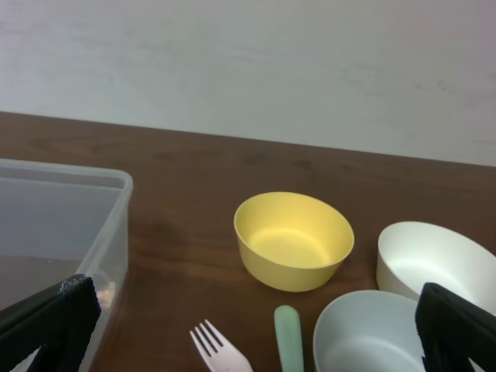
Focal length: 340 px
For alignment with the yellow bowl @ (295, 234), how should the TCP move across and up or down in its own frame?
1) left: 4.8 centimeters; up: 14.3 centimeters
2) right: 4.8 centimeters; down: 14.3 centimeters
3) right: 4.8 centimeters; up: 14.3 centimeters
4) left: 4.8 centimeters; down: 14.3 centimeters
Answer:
2) right: 4.8 centimeters; down: 14.3 centimeters
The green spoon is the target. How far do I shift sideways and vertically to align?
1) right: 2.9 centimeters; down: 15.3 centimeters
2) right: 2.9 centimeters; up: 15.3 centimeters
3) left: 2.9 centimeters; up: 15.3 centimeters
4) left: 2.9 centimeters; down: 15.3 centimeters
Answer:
1) right: 2.9 centimeters; down: 15.3 centimeters
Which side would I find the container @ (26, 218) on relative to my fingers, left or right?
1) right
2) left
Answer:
2) left
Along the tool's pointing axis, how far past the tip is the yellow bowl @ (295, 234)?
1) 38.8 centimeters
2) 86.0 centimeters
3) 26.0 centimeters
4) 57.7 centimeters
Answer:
3) 26.0 centimeters
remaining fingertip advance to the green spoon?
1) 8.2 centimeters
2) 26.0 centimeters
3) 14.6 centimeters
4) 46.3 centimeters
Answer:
3) 14.6 centimeters
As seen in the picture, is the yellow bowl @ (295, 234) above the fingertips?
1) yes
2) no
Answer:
1) yes
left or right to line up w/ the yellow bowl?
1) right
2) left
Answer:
1) right
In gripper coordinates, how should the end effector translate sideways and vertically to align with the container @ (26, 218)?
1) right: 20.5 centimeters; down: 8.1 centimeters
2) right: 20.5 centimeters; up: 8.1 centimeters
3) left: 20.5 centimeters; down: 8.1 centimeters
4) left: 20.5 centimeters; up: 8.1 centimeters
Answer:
3) left: 20.5 centimeters; down: 8.1 centimeters
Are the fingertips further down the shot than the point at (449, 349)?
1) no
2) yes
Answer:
1) no
